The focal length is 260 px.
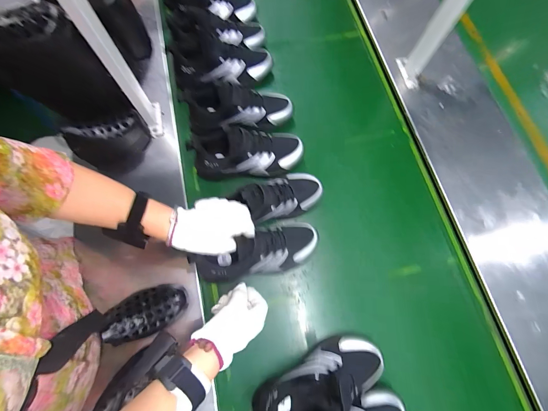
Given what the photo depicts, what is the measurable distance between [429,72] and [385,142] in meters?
0.258

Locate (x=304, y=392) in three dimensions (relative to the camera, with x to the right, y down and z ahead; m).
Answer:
(0.049, 0.297, 0.413)

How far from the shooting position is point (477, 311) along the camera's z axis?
57.1 centimetres

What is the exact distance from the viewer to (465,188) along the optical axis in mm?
630

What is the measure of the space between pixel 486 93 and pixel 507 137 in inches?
5.02

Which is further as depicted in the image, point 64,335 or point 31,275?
point 64,335

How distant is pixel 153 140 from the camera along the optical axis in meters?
0.628

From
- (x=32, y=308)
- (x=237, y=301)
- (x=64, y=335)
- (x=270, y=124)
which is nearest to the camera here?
(x=32, y=308)

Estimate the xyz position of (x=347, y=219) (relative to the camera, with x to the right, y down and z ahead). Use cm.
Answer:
(19.5, 3.8, 69.0)

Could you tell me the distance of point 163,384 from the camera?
12.37 inches

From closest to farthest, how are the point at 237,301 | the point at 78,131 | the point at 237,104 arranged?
1. the point at 237,301
2. the point at 78,131
3. the point at 237,104

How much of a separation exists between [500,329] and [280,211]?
1.757 feet

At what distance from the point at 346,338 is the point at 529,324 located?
40.4 cm

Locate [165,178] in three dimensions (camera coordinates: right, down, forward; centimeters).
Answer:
(-28.5, -7.1, 68.4)

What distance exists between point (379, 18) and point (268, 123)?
150.8cm

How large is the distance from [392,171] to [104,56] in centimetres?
63.3

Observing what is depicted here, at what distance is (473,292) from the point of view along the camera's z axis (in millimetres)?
579

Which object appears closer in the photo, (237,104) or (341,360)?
(341,360)

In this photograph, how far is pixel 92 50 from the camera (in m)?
0.417

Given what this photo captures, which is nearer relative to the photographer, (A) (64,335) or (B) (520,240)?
(A) (64,335)

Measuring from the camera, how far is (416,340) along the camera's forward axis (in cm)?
59.8

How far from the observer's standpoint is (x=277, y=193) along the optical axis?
0.536m

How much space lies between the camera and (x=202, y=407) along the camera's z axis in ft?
1.502
